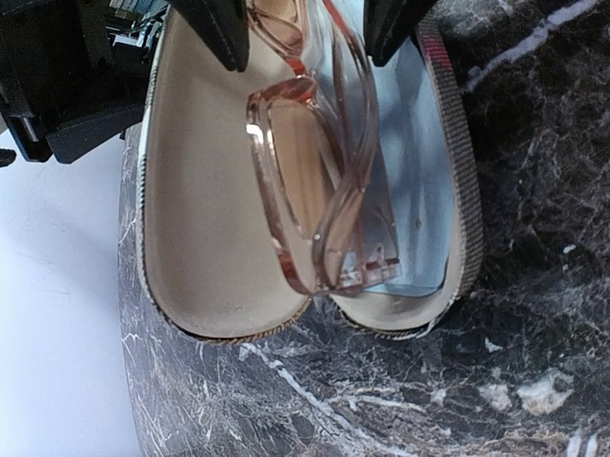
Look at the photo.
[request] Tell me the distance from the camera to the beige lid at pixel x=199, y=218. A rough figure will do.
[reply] 94 mm
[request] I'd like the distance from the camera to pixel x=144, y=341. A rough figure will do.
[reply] 360 mm
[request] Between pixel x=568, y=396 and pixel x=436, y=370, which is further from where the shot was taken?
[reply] Pixel x=436, y=370
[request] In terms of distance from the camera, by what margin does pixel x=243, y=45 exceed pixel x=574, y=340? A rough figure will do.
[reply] 23 mm
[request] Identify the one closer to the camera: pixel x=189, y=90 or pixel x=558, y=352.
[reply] Pixel x=558, y=352
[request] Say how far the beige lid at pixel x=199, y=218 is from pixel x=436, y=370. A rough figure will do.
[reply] 88 mm
